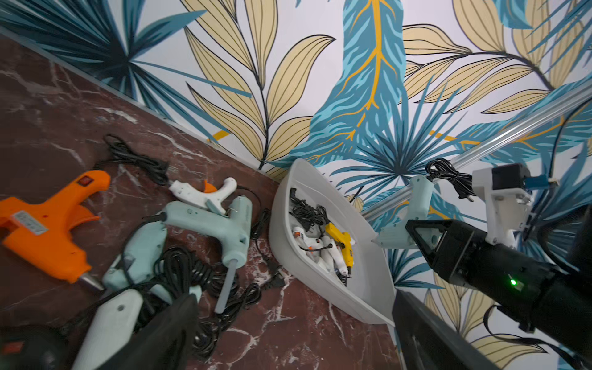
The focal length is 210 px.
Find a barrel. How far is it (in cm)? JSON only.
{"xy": [393, 238], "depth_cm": 35.2}
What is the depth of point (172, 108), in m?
0.45
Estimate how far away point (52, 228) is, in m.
0.22
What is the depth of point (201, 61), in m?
0.40
